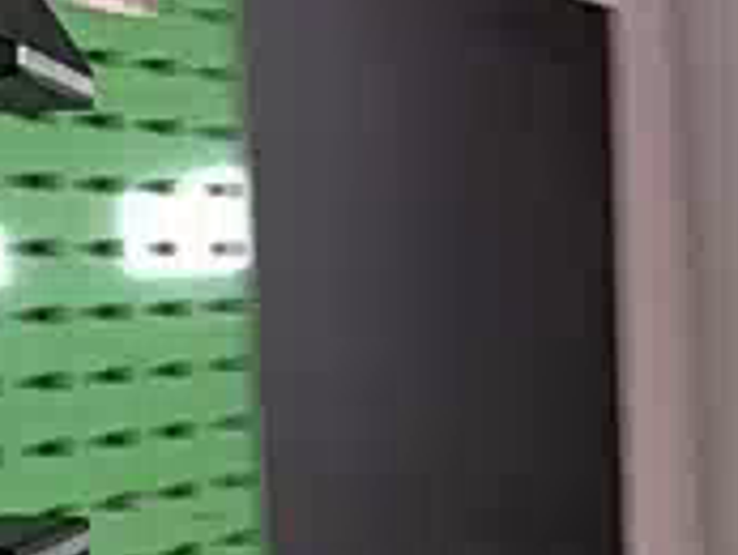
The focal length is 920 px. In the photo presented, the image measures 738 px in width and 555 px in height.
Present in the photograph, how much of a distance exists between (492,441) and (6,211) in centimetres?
60.7

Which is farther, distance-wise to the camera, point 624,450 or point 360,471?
point 624,450

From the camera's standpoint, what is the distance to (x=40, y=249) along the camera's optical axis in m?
0.73

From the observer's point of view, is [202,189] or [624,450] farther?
[624,450]

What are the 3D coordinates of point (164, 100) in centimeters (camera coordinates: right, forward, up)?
(-16.4, 78.4, 14.4)

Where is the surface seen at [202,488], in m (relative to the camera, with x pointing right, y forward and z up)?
(-0.137, 0.786, -0.177)

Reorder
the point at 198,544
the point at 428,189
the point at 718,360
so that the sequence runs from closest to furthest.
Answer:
the point at 198,544
the point at 428,189
the point at 718,360

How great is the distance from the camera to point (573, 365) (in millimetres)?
1168

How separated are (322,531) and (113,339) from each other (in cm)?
31.8

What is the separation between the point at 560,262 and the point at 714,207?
37.8 cm

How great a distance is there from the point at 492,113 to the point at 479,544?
0.51m

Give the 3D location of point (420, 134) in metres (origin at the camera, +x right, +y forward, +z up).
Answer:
(0.059, 1.024, 0.157)

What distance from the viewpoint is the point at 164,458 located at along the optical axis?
2.516ft

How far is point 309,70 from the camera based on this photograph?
0.94 metres

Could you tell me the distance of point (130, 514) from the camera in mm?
748

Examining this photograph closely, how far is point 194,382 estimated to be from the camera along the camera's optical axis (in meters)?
0.79

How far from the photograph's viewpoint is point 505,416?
3.594 ft

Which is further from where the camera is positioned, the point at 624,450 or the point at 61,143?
the point at 624,450

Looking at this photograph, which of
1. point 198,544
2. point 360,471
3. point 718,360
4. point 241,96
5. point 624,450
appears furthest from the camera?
point 718,360

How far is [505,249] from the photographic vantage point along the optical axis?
3.610ft

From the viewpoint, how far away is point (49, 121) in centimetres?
72.9

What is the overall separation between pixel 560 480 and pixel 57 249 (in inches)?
27.41

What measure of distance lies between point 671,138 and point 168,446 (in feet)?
3.12
